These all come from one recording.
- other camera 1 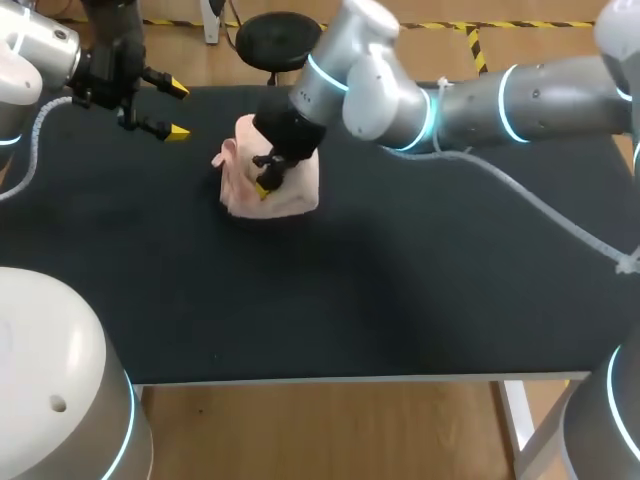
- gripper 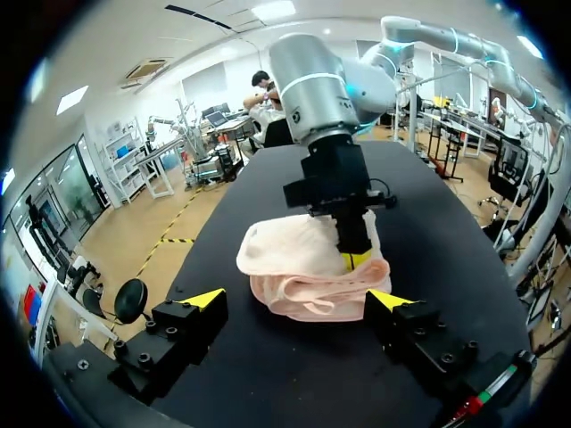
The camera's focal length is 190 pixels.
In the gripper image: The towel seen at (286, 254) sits twenty-eight centimetres from the camera.
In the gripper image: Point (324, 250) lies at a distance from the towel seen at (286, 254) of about six centimetres.
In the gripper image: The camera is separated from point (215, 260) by thirty-five centimetres.
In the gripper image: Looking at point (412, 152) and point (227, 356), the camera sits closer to point (227, 356).
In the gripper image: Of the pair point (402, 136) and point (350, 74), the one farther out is point (402, 136).
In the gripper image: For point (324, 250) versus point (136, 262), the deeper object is point (136, 262).
